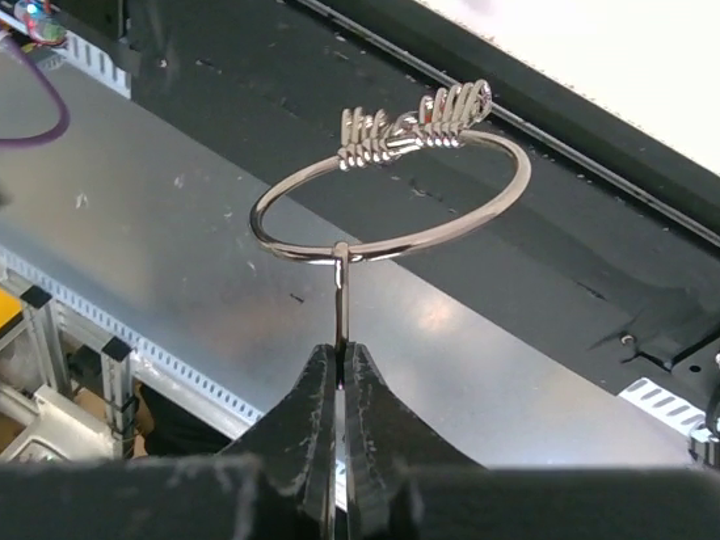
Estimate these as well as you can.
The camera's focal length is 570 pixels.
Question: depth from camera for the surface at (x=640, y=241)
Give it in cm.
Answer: 31.5

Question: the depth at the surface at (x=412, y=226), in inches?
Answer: 14.7

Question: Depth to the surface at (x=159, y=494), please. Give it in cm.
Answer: 3.2

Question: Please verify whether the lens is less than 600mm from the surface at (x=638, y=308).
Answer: yes

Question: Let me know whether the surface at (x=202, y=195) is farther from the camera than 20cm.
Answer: yes

